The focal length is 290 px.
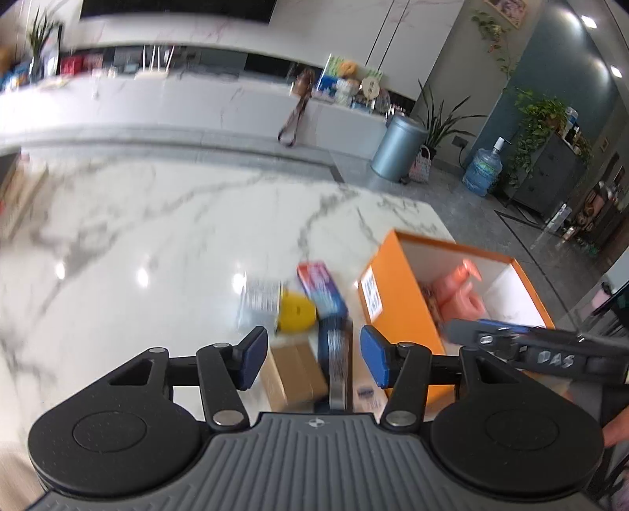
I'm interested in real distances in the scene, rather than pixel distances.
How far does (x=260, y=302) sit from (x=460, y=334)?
203mm

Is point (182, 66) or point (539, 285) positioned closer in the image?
point (182, 66)

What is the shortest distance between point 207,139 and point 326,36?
979mm

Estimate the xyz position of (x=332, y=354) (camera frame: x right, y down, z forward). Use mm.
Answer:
(20, 109, 310)

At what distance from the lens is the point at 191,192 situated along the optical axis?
1.562 ft

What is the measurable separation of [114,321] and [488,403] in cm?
35.1

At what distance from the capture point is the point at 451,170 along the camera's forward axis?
241.4 cm

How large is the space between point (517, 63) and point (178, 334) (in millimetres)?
2870

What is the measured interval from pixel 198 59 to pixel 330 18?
0.852m

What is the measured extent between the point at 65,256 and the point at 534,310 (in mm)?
739

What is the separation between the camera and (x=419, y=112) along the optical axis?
1.961 meters

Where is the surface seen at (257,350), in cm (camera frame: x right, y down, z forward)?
(-2.4, 4.0, 11.8)

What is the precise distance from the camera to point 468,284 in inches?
15.37

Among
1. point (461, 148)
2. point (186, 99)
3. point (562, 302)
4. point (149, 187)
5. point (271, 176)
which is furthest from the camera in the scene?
point (461, 148)

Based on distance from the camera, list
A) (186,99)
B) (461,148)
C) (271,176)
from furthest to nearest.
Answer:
(461,148), (186,99), (271,176)

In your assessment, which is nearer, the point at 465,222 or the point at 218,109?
the point at 218,109

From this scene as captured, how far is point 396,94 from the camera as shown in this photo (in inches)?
72.45

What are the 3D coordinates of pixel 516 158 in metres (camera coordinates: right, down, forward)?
(1.931, -0.946, 2.212)

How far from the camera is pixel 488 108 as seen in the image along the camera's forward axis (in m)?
1.978

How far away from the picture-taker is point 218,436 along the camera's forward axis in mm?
53

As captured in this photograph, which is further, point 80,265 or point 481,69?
point 481,69

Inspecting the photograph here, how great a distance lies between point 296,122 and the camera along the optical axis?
5.345ft

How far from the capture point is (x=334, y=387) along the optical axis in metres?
0.280
